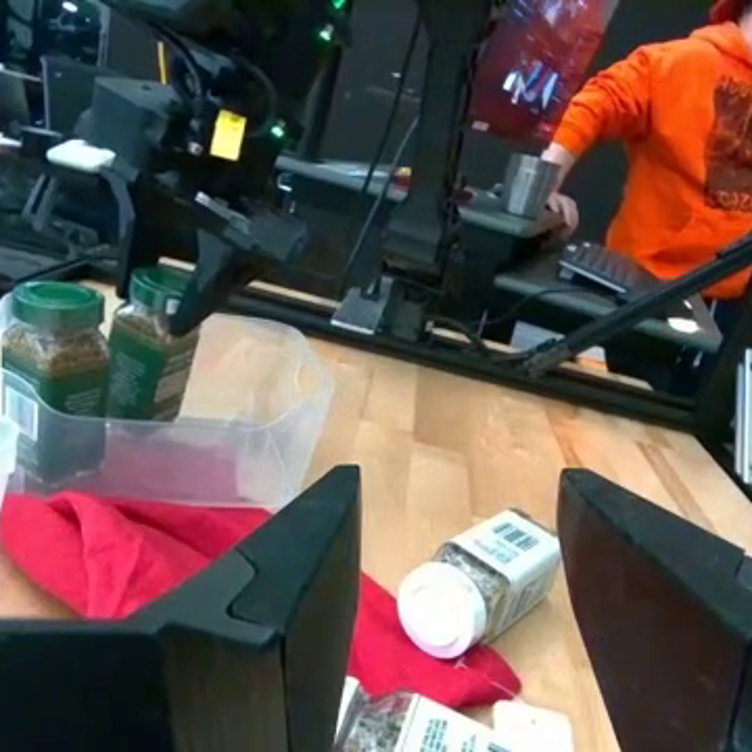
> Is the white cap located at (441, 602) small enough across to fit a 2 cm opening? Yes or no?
No.
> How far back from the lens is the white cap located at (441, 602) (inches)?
Somewhere near 13.1 in.
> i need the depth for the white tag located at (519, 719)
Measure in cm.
I'd estimate 30.6 cm.
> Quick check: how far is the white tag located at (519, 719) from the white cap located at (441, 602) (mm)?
Looks like 62 mm.
